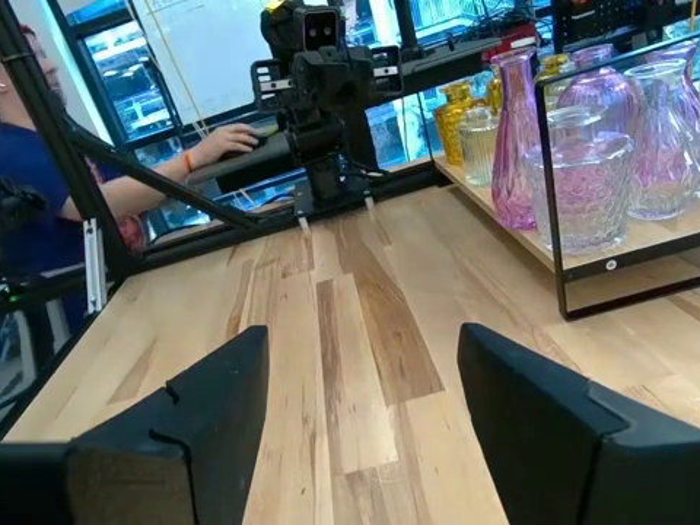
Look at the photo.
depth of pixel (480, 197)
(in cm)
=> Looks like 52.9 centimetres.
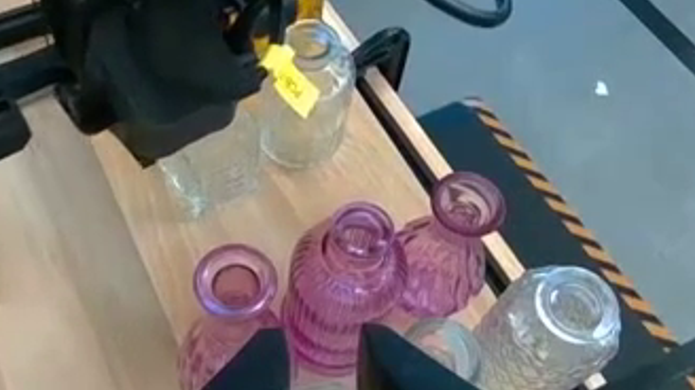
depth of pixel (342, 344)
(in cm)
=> Looks like 36.5 centimetres.
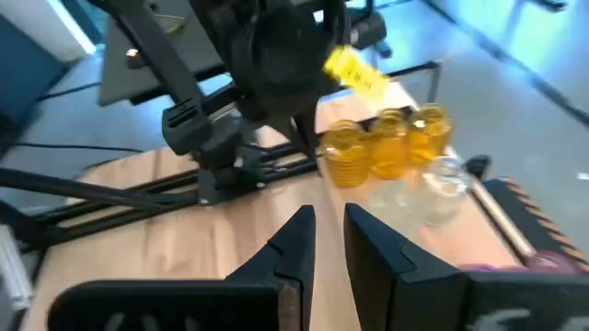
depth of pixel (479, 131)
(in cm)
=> Looks like 166.3 centimetres.
